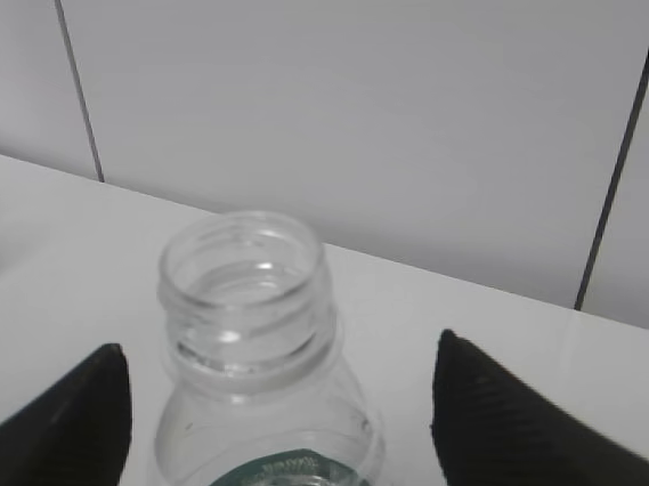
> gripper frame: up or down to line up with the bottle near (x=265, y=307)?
down
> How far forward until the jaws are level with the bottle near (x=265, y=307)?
8.5 inches
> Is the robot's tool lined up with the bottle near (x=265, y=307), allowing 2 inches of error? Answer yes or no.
no
